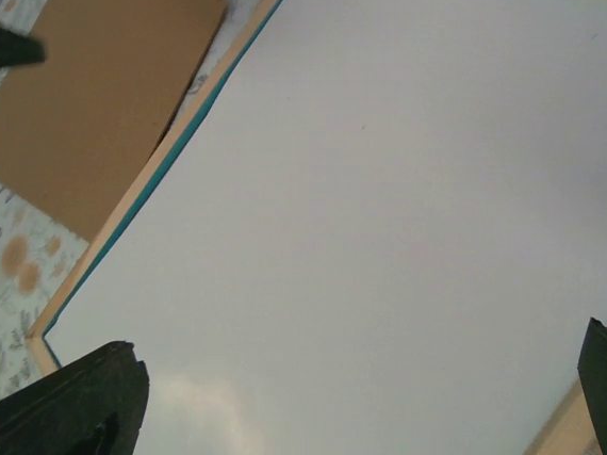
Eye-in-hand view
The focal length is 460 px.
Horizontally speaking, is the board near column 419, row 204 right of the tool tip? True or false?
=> True
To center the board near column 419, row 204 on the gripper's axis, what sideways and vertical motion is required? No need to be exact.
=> Right by 0.03 m, then down by 0.05 m
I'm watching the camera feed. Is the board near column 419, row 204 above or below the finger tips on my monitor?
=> Above
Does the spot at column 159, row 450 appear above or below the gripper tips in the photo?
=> Below
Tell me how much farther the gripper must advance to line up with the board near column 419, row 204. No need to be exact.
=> Approx. 0.17 m
